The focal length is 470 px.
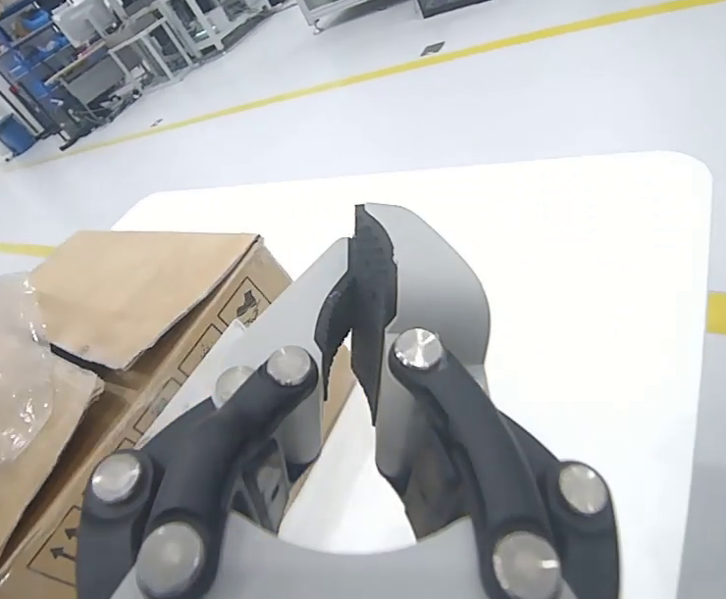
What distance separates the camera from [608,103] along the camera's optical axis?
148.1cm

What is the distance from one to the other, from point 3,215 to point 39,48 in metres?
2.496

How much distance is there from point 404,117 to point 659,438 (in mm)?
1955

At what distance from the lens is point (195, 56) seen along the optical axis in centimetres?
476.6

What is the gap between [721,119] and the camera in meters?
1.230

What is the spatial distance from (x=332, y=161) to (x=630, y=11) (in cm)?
142.7

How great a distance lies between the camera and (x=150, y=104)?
4.483 meters

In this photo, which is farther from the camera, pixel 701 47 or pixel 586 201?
pixel 701 47

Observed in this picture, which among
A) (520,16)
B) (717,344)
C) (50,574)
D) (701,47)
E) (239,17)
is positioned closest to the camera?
(50,574)

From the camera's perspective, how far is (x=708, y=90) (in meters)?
1.317

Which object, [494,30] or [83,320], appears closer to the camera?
[83,320]

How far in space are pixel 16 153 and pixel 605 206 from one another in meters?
7.462

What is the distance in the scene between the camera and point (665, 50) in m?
1.519

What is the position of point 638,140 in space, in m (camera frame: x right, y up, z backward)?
(0.812, 0.465, -1.323)

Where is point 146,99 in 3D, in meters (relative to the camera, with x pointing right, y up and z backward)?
(-2.337, 2.117, -4.755)

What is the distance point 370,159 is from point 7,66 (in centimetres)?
562.8

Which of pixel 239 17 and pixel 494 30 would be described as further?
pixel 239 17

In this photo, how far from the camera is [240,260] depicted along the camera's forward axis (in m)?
0.310

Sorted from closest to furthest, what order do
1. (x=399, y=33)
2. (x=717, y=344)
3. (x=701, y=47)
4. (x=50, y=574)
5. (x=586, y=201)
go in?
(x=50, y=574)
(x=586, y=201)
(x=717, y=344)
(x=701, y=47)
(x=399, y=33)

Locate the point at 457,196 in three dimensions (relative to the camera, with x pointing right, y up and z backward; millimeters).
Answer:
(102, 114, -514)

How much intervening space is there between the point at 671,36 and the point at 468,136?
83.0 cm

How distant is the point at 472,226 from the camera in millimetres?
472

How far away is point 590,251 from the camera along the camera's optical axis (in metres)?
0.387
